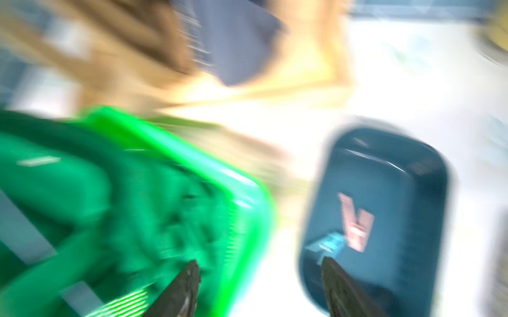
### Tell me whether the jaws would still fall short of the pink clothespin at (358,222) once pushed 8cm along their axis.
Yes

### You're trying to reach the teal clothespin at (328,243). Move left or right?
It's right for the teal clothespin at (328,243).

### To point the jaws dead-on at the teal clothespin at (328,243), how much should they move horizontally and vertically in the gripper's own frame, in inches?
You'd move 4.4in to the right and 5.7in down.

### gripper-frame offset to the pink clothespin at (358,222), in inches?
Shift 6.4in to the right, 4.7in down and 6.2in forward.

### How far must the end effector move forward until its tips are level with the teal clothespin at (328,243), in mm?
Roughly 141mm ahead of the tips.

